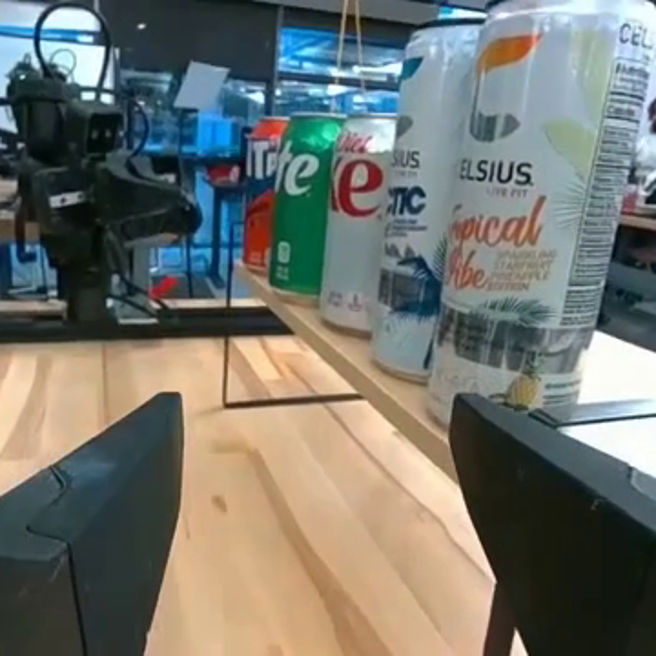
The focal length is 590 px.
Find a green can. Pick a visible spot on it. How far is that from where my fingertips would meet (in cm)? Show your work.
Where the fingertips would meet: at (334, 424), depth ≈ 10.9 cm
Green can: at (314, 128), depth ≈ 39.2 cm
Ahead = object depth - fingertip depth = 39.2 - 10.9 = 28.3 cm
Right of the fingertips ≈ 1.4 cm
Down from the fingertips ≈ -14.8 cm
Distance = sqrt(ahead^2 + right^2 + down^2) = sqrt(28.3^2 + 1.4^2 + (-14.8)^2) = 32.0 cm
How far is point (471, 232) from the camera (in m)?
0.22
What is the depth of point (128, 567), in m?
0.07
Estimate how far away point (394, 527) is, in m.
0.39
